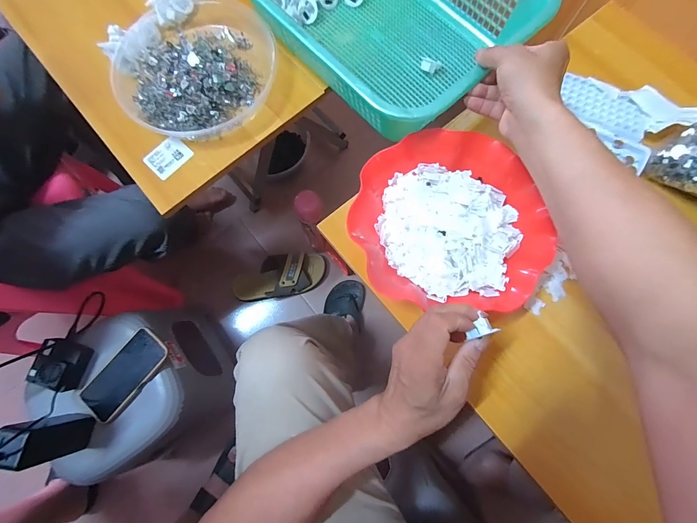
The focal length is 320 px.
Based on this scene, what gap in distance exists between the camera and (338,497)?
39.3 centimetres

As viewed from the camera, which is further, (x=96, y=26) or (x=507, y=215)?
(x=96, y=26)

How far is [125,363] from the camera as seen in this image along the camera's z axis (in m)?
0.571

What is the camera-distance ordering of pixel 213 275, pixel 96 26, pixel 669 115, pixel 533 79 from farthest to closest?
1. pixel 213 275
2. pixel 96 26
3. pixel 669 115
4. pixel 533 79

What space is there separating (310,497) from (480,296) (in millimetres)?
274

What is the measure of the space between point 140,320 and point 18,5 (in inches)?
22.39

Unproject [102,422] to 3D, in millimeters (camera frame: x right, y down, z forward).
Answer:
(-435, 286, 551)

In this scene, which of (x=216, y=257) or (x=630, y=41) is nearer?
(x=630, y=41)

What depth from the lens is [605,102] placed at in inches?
18.41

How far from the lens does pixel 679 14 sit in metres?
0.475

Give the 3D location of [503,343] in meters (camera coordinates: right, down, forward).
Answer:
(0.193, 0.103, 0.399)

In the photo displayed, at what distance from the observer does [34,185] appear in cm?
64.1

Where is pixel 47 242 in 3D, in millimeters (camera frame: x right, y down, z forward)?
(-483, -30, 504)

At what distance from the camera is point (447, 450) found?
0.830 m

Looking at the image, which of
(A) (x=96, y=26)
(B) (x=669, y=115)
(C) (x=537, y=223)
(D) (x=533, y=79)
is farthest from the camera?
(A) (x=96, y=26)

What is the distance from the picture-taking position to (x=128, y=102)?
46.6 centimetres

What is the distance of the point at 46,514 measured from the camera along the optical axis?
627 millimetres

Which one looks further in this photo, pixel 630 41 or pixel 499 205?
pixel 630 41

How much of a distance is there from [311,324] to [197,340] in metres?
0.392

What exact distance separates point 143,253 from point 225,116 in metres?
0.284

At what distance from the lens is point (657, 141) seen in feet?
1.468

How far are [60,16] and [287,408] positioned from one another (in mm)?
734

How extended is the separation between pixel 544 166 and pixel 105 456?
776 millimetres
